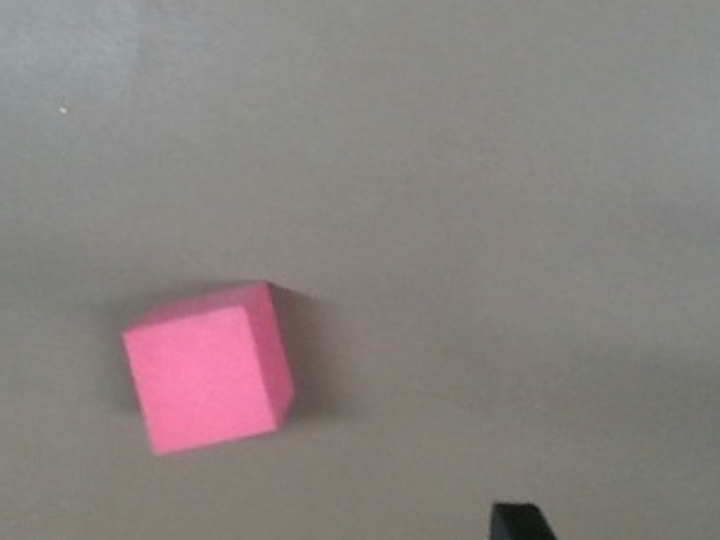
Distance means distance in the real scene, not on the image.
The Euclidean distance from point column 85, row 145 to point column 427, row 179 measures 176 mm.
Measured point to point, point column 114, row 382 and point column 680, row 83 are 318 mm apart.
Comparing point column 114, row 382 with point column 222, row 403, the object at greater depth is point column 114, row 382.
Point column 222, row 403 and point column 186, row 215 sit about 103 mm from each other.
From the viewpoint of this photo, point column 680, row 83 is 443 mm away.
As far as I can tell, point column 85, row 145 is 469 mm from the camera.
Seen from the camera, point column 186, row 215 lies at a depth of 471 mm.
